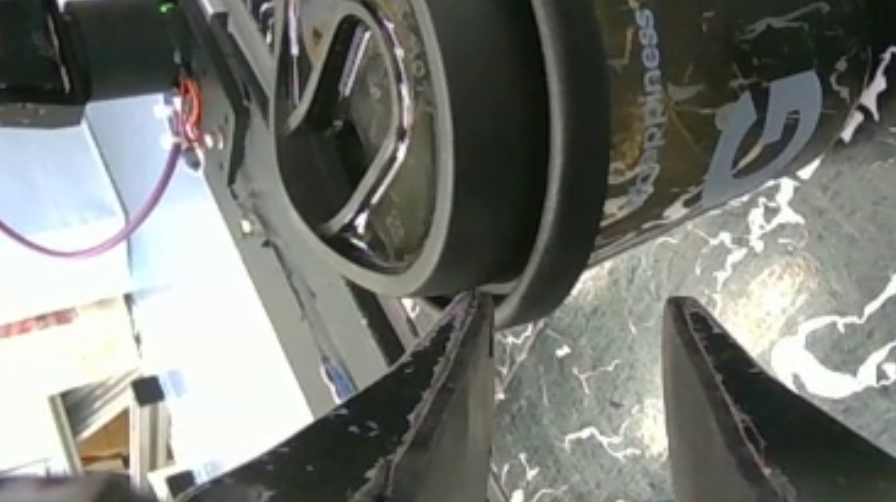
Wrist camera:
The lid at 410,123 has a depth from the camera of 15.0 cm.
To line the gripper up with the lid at 410,123, it needs to move 2.6 cm left.
